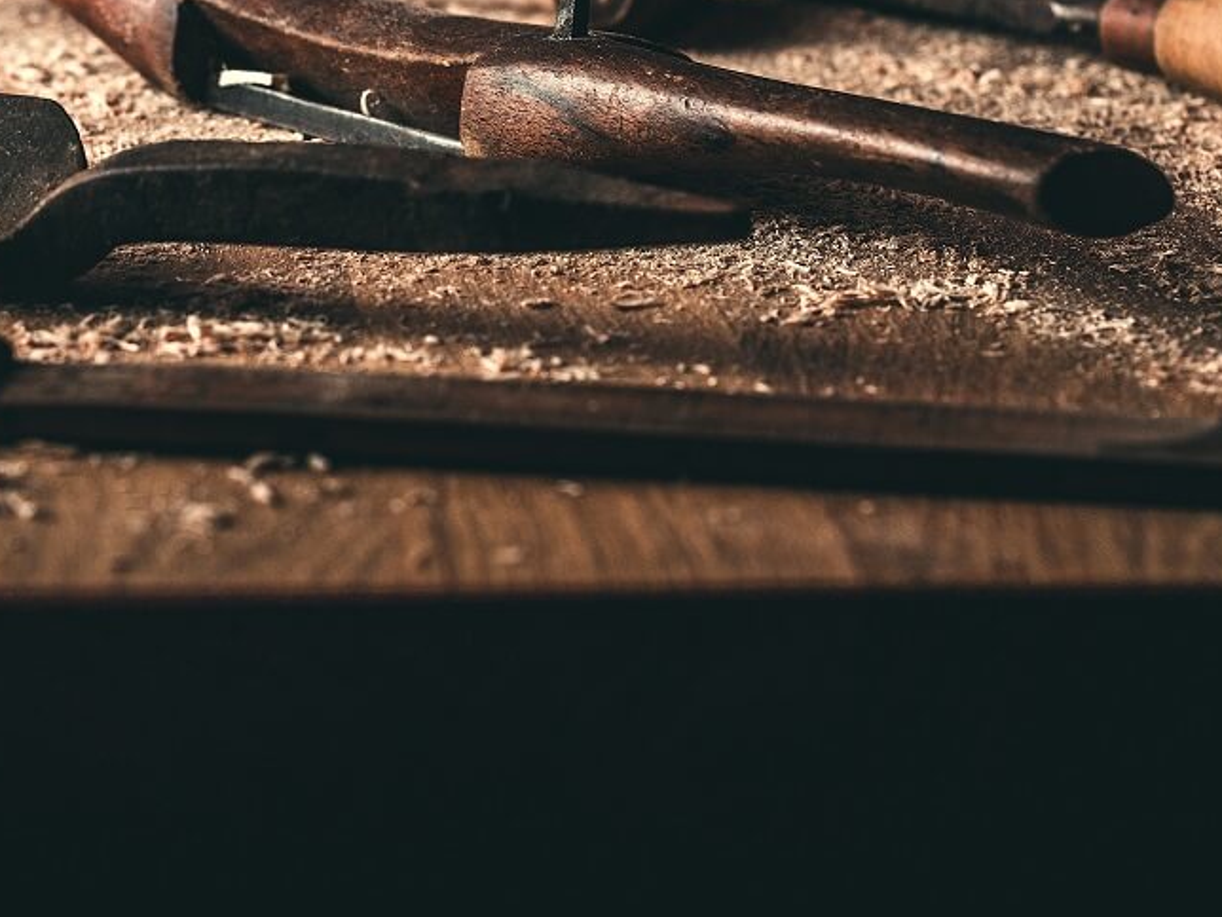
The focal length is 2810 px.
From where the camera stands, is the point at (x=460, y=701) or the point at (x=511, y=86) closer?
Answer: The point at (x=460, y=701).
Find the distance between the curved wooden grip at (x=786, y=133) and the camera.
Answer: 36.4cm.
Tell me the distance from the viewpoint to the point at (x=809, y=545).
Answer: 32.1cm.
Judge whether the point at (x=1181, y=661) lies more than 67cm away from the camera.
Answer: No.
